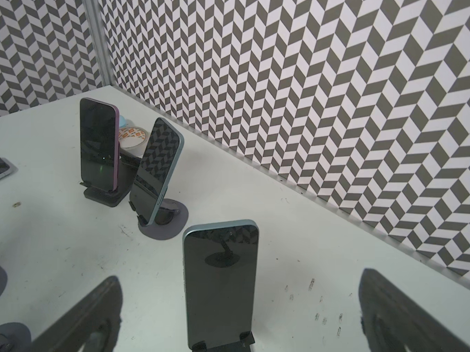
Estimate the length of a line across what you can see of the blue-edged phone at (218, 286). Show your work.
Real size ≈ 7.1 cm
Edge pixels: (184, 286), (254, 286)
Size in the image = 254 - 184 = 70 px
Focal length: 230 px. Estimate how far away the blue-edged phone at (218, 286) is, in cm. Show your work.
Depth = focal length × real size / size in the image = 230 × 7.1 / 70 = 23.3 cm
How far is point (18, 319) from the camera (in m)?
0.29
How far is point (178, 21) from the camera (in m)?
0.52
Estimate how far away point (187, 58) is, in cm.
55.5
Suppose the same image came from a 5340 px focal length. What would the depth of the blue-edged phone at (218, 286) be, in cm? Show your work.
Depth = focal length × real size / size in the image = 5340 × 7.1 / 70 = 541.6 cm
